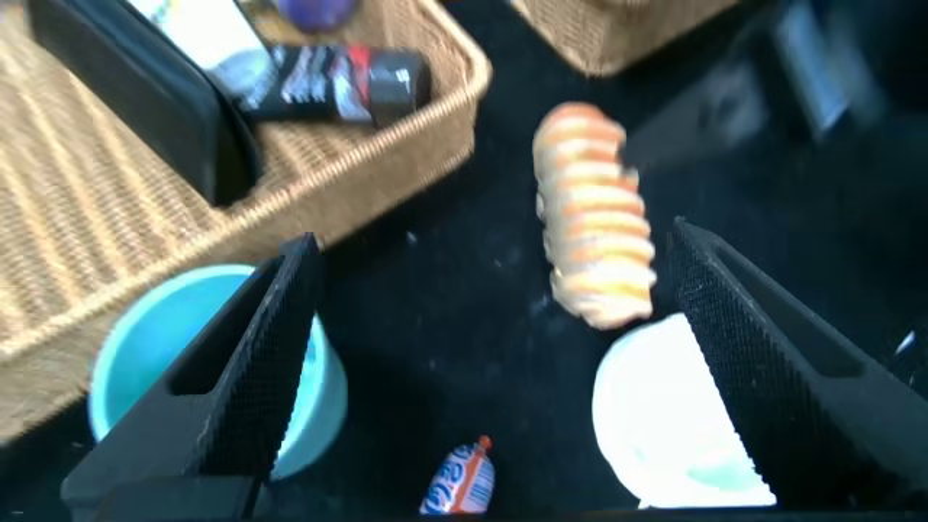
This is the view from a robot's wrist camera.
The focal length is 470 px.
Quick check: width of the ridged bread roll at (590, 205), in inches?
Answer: 2.3
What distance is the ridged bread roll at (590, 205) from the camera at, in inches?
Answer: 10.5
